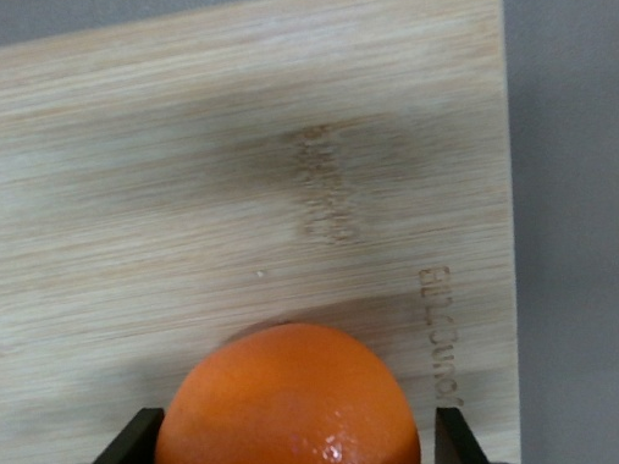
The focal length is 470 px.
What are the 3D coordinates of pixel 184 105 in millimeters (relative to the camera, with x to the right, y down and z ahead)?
(-34, -35, 133)

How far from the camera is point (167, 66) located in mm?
129

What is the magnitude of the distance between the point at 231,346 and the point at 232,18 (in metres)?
0.091

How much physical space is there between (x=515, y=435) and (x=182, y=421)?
12.3cm

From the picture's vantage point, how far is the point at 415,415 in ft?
0.555

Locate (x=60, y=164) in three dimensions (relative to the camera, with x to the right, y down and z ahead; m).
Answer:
(-0.071, -0.019, 0.139)

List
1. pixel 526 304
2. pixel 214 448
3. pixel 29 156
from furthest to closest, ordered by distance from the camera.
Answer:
1. pixel 526 304
2. pixel 29 156
3. pixel 214 448

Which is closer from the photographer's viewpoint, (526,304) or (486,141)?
(486,141)

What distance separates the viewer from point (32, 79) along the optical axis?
13.1 centimetres

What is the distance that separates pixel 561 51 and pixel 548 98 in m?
0.013

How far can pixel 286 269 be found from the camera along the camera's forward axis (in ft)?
0.490

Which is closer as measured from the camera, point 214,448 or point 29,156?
point 214,448

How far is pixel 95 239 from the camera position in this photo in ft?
0.481

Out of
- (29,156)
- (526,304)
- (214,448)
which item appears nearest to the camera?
(214,448)

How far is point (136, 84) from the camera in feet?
0.430

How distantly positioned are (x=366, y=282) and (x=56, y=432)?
126mm

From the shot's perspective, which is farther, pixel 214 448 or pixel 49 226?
pixel 49 226

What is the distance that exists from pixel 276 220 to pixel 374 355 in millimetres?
51

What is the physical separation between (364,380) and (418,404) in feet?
0.167

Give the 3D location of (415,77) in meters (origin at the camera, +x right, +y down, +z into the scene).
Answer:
(0.029, -0.042, 0.129)

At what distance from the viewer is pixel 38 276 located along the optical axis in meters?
0.151

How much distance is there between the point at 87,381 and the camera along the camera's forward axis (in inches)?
6.50

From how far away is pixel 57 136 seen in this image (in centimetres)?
13.6
